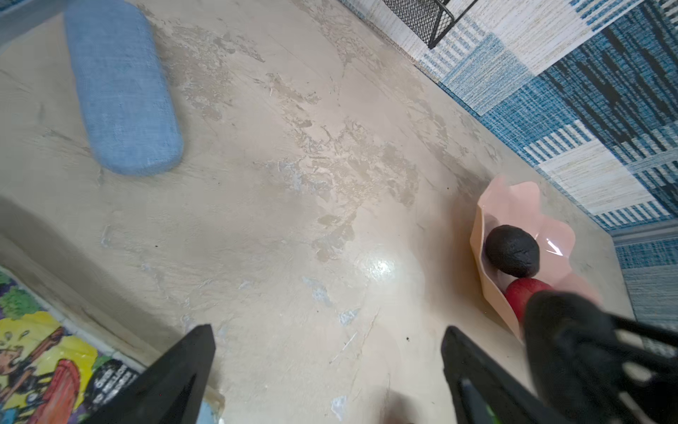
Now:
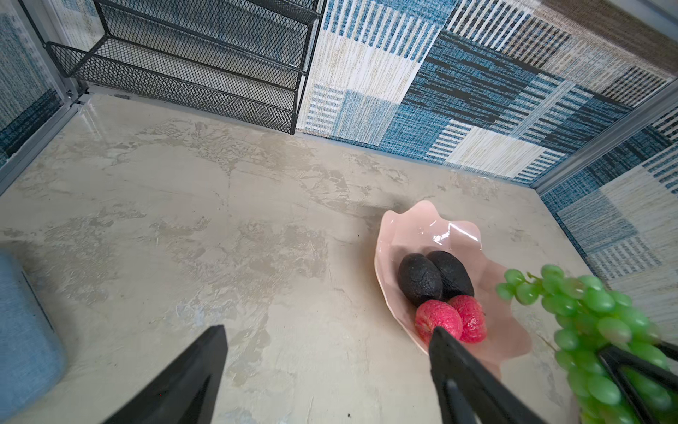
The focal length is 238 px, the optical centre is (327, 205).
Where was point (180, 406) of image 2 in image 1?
on the gripper
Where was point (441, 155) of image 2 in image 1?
[538, 157]
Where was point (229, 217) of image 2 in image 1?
[338, 105]
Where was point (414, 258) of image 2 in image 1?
[515, 230]
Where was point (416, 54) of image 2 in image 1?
[597, 19]
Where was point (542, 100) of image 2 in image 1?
out of view
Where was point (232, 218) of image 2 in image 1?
[340, 108]
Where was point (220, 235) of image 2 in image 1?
[327, 118]
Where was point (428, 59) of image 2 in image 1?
[605, 32]
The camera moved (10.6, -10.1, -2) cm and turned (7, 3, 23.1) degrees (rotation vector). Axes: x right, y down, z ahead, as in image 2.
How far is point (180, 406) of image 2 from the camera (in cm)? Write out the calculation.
Same point in image 1: it moves with the camera, so can't triangulate
Depth by eye ≈ 6.8 cm
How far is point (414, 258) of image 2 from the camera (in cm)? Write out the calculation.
Same point in image 1: (515, 230)
Lens distortion: small
Without the rotation = (515, 230) rotated by (-7, -3, -23.1) degrees = (497, 186)
Parallax in x = 497 − 414 = 83 px
Pixels from centre = 497 − 327 = 170 px
Depth = (focal length × move right − pixels from centre × move ahead) ÷ parallax = (238 × 10.6 − 170 × (-2)) ÷ 83 = (2522.8 − (-340)) ÷ 83 = 2862.8 ÷ 83 = 34.5 cm
